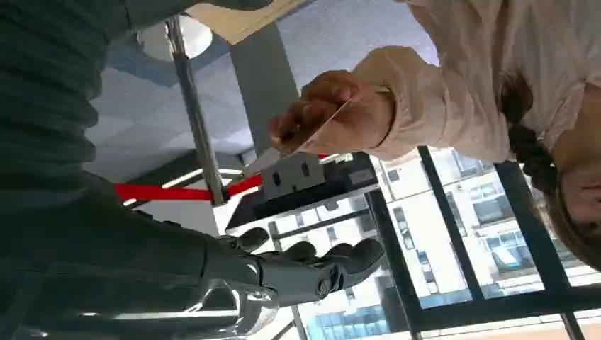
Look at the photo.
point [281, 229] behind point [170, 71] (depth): 2.07 metres
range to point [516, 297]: 2.63 metres
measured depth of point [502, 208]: 2.85 metres
